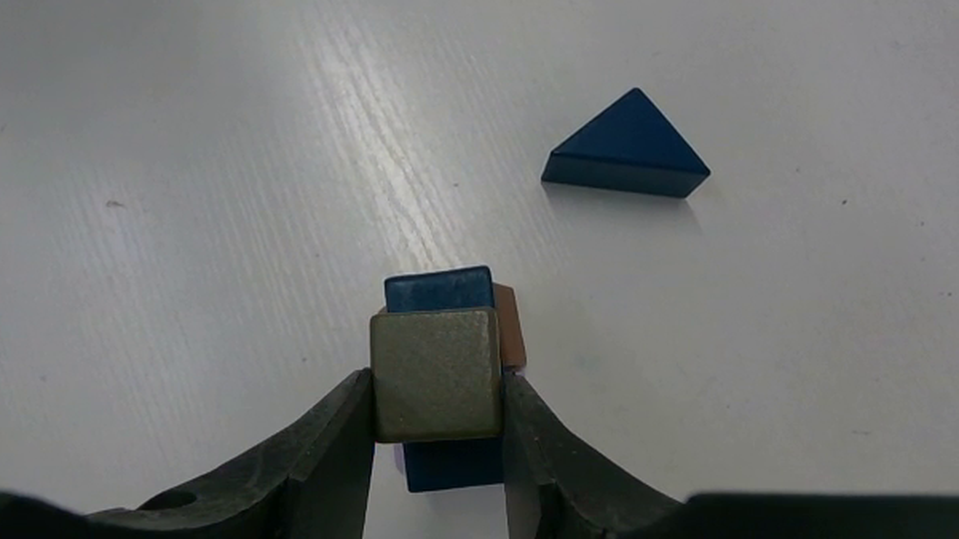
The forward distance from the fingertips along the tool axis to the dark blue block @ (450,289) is 0.032 meters.
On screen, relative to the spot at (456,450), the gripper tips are higher.
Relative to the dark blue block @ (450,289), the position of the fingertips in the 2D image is lower.
